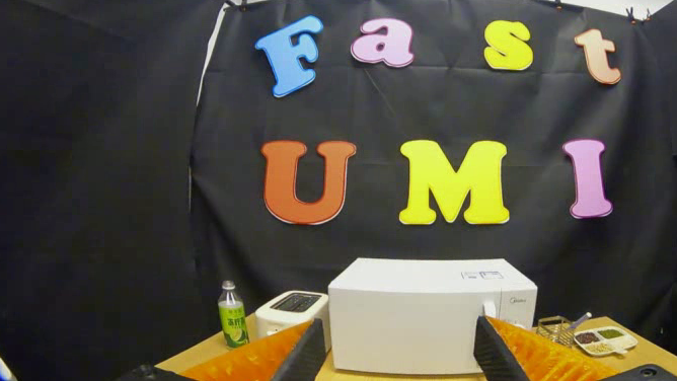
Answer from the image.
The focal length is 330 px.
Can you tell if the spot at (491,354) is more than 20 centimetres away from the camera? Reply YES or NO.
NO
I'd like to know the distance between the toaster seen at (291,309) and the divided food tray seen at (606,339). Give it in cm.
Close to 73.4 centimetres.
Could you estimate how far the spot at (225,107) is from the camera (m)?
The spot at (225,107) sits about 1.075 metres away.
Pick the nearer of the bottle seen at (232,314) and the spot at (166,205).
The bottle seen at (232,314), I think.
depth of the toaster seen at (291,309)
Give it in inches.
Roughly 24.0 inches from the viewpoint.
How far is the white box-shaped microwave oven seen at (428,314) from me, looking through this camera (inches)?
20.9 inches.
